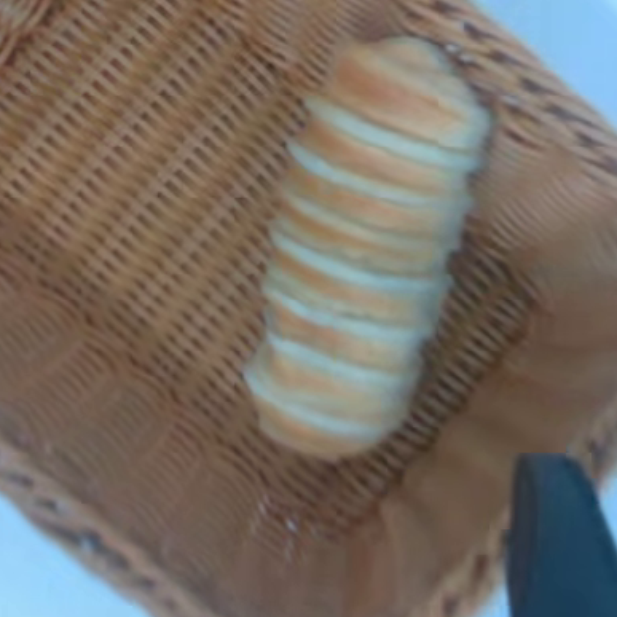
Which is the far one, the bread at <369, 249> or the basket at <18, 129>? Given the bread at <369, 249> and the basket at <18, 129>, the farther one from the lens is the basket.
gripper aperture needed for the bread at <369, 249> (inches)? To fit around the bread at <369, 249>, the fingers should spread 2.4 inches.
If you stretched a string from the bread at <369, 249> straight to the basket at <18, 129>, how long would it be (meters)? The real-world distance between the bread at <369, 249> and the basket at <18, 129> is approximately 0.162 meters.
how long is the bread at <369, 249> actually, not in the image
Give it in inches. Measured end to end, the bread at <369, 249> is approximately 5.7 inches.
